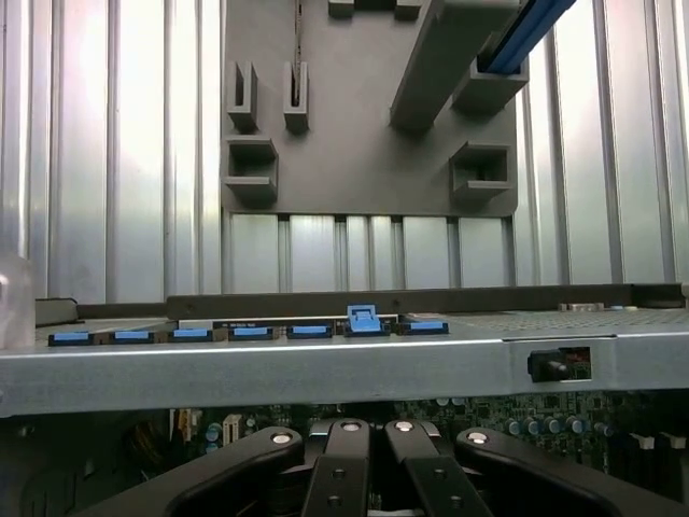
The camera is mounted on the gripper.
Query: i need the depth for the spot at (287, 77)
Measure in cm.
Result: The camera is 27.9 cm from the spot at (287, 77).
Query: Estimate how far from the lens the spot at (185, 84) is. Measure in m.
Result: About 0.305 m.
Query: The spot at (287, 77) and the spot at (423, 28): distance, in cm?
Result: They're about 11.1 cm apart.
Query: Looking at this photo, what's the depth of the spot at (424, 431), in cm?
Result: That's 10.9 cm.
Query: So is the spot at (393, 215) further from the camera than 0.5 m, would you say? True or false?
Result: false
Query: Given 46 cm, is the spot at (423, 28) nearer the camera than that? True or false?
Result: true
